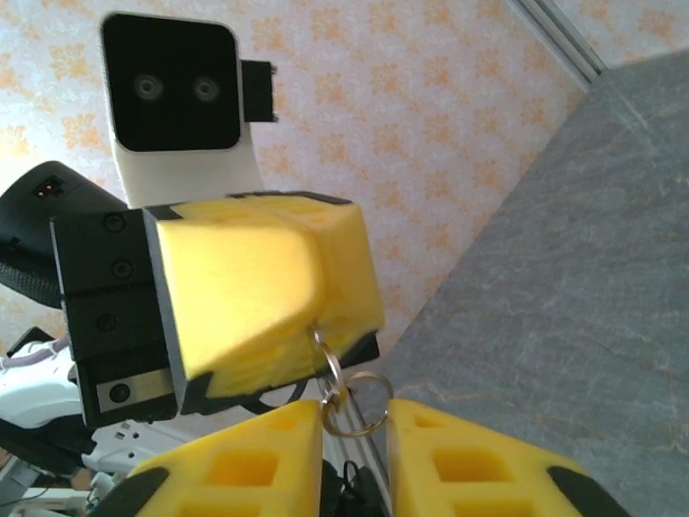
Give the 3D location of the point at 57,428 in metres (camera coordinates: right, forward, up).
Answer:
(-0.268, 0.410, -0.158)

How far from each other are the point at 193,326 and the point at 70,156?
2.300ft

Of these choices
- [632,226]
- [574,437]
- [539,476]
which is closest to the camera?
[539,476]

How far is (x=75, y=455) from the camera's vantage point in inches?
16.79

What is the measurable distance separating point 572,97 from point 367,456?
2.344 feet

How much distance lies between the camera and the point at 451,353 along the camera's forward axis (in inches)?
24.05

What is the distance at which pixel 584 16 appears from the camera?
69.1 centimetres

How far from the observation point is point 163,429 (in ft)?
1.46

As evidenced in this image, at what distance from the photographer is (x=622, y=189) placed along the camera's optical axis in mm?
526

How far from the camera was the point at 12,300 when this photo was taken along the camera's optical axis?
2.220 ft

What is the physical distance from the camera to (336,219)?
0.306 feet

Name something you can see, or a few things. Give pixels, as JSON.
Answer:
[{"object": "silver wire ring", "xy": [333, 376]}]

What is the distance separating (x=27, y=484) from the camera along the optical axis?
932 millimetres

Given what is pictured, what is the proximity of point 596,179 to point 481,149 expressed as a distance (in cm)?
23.6

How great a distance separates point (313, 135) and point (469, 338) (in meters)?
0.40

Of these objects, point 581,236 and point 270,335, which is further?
point 581,236

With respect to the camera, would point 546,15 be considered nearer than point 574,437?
No

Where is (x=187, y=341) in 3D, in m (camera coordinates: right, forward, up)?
(-0.031, 0.088, -0.016)
